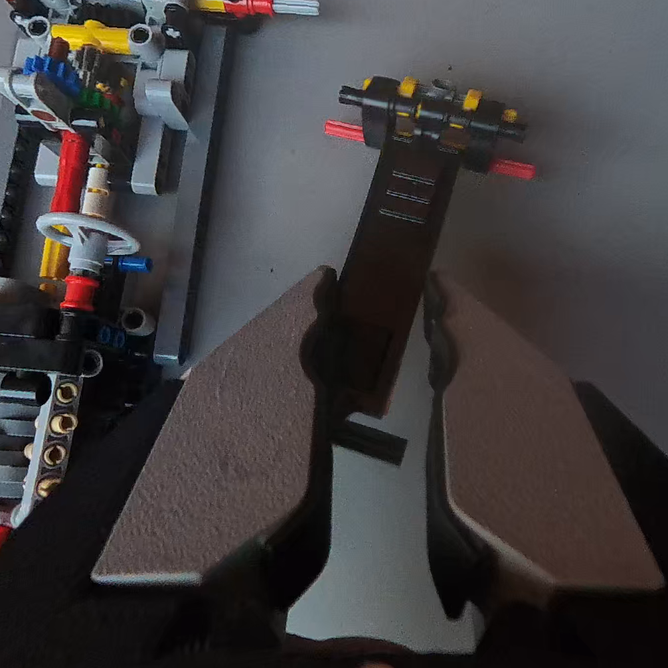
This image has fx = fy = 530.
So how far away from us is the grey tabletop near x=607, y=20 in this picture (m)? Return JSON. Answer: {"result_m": 0.187}
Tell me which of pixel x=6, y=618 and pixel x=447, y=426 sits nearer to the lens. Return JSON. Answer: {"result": "pixel x=6, y=618"}
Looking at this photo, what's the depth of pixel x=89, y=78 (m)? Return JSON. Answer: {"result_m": 0.173}
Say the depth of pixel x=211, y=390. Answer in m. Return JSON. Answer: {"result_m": 0.095}
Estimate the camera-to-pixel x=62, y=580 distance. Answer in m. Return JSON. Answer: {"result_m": 0.067}
